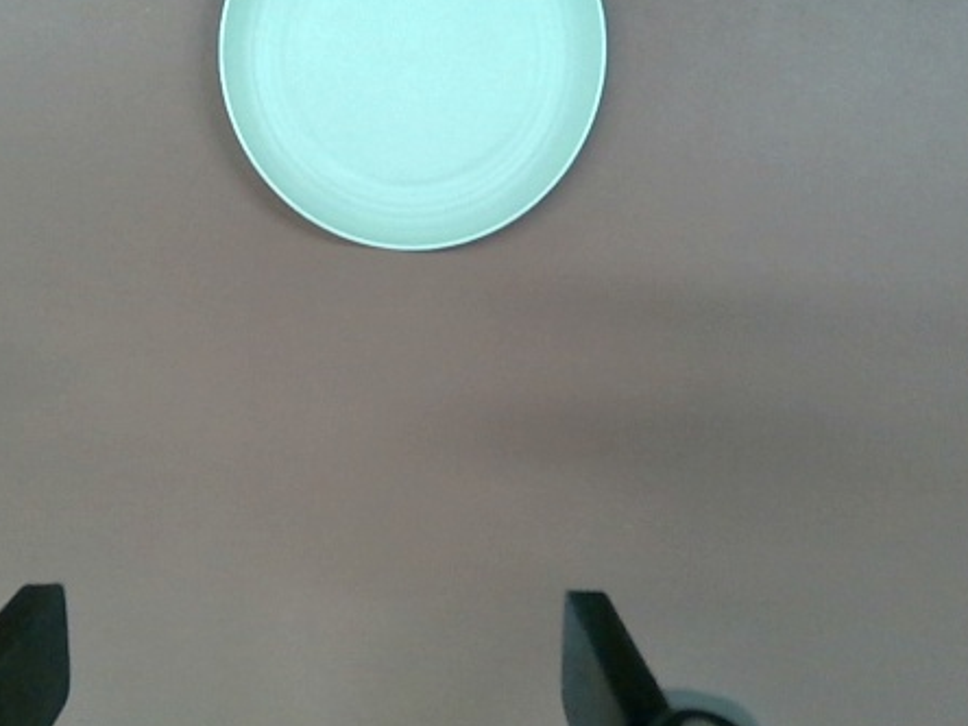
depth to the mint green plate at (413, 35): 50.5 cm
the mint green plate left/right from fingers: right by 3.5 cm
Tool tip up/down in camera frame to the mint green plate: up
